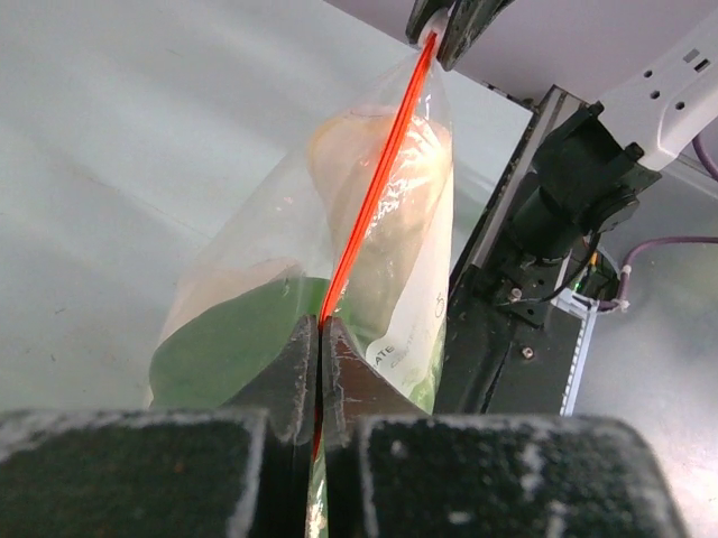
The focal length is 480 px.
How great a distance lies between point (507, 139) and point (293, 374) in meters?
0.58

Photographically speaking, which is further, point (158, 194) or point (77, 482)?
point (158, 194)

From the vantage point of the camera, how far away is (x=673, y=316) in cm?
51.2

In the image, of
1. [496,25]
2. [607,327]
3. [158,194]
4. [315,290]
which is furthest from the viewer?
[496,25]

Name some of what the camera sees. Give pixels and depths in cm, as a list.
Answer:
- red strip [376, 181]: 16.9 cm

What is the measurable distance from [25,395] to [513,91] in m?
0.71

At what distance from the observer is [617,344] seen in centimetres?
47.1

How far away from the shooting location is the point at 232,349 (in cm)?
16.9

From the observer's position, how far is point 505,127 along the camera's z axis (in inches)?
24.50

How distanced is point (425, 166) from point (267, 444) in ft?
0.53

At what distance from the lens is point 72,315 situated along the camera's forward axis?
34.6 cm

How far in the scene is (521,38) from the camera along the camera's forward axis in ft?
2.22

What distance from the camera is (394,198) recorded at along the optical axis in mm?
181

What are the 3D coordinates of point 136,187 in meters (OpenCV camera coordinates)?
(-0.202, -0.074, 0.423)

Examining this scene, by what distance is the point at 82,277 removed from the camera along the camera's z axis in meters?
0.36

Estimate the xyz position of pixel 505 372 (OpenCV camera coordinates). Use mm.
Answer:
(123, 88, 416)

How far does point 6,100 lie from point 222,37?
0.821 feet

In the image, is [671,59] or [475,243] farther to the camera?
[475,243]
